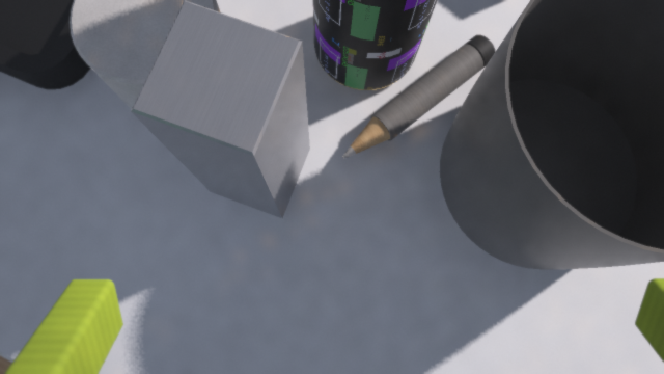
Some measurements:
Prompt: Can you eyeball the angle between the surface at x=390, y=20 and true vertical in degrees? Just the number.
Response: 0

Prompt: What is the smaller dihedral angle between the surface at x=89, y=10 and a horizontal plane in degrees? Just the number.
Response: 0

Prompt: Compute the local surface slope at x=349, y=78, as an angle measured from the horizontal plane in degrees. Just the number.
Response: 90

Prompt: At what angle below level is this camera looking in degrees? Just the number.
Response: 77

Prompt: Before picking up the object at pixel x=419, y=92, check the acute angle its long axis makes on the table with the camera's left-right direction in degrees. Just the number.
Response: 39

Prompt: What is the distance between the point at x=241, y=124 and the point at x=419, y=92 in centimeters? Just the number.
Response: 13

